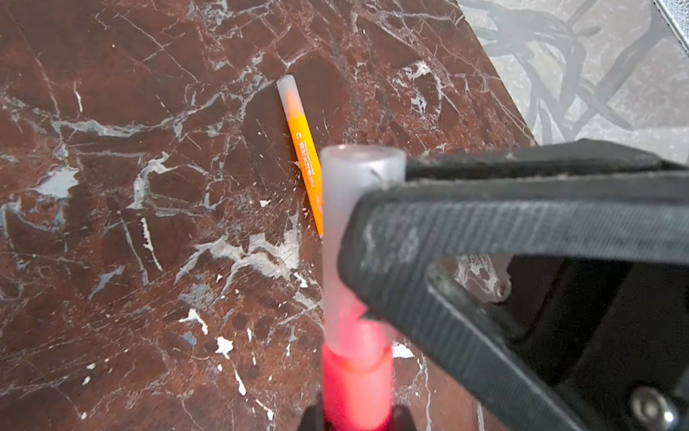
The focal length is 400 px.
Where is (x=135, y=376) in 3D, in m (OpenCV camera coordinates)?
(-0.107, 0.077, 0.216)

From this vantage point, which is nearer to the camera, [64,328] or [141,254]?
[64,328]

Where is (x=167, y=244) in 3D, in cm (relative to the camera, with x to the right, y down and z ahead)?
(-10.6, 1.6, 24.8)

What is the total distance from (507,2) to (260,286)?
23.27 inches

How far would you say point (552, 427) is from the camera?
0.074m

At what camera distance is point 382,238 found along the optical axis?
6.5cm

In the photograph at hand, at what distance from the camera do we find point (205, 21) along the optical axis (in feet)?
1.060

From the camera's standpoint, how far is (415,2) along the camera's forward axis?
1.734ft

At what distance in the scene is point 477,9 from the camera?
65.6 cm

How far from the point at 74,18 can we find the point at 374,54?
10.77 inches

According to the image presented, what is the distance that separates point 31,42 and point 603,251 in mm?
311

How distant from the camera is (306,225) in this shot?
1.006 feet

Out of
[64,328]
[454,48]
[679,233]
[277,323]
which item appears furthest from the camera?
[454,48]

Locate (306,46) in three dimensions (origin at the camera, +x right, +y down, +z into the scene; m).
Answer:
(-0.035, -0.150, 0.378)

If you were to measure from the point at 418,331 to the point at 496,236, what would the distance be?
0.020 m

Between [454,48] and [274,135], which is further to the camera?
[454,48]

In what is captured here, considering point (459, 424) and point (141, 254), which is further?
point (459, 424)

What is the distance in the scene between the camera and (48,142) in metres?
0.232

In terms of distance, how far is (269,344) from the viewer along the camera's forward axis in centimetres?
25.9

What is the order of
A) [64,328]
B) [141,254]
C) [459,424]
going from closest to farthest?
1. [64,328]
2. [141,254]
3. [459,424]

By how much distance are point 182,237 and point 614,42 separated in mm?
601

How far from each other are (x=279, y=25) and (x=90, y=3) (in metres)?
0.150

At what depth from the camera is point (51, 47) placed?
25.1 centimetres
